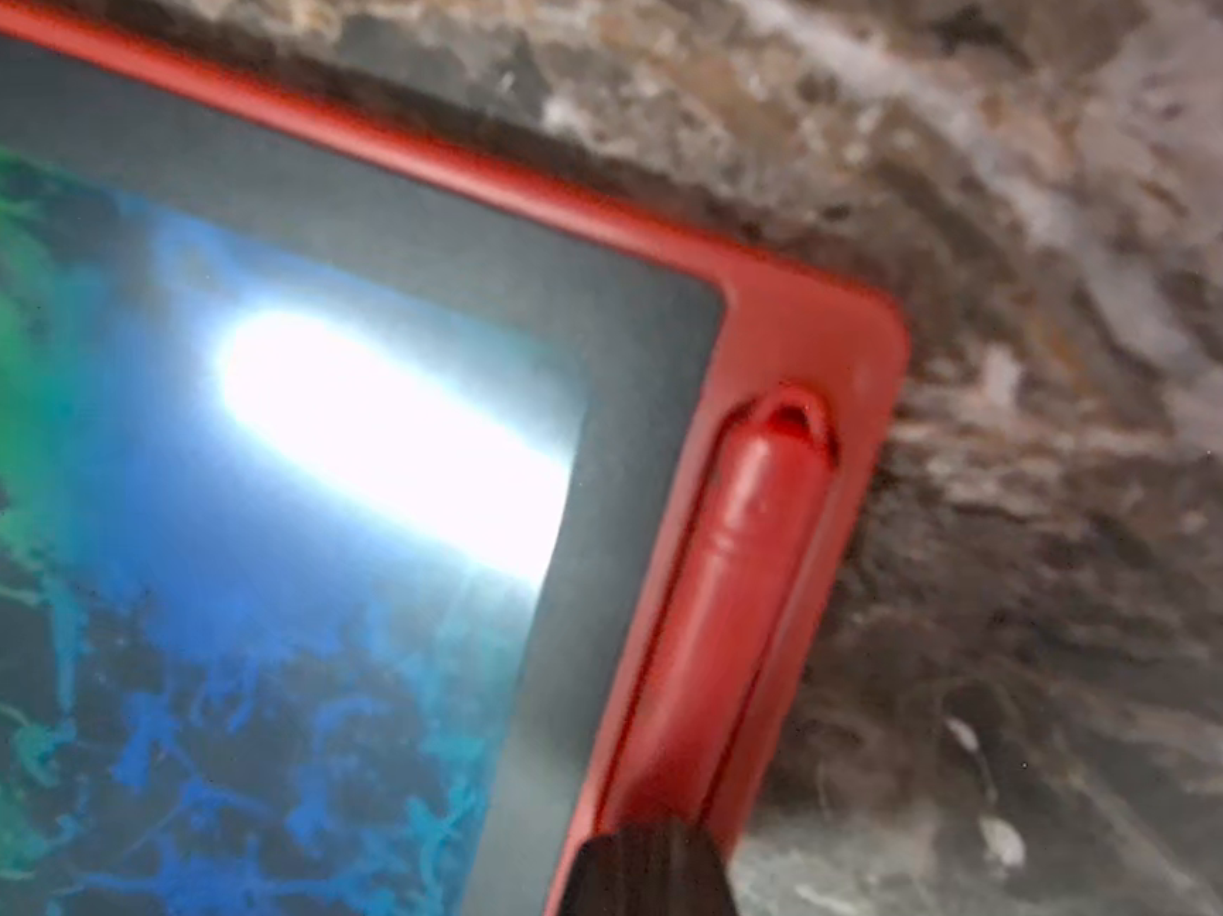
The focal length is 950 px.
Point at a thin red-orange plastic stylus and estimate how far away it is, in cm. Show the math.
Pixel: (752, 585)
Edge pixels: (666, 599), (780, 636)
Size in the image = sqrt((780 - 666)**2 + (636 - 599)**2) = 120 px
Physical size ~ 1.1 cm
Distance from the camera = focal length * physical size / size in the image = 950 * 1.1 / 120 = 8.7 cm
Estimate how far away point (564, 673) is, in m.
0.093
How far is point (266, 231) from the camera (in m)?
0.085
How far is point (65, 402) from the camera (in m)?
0.095
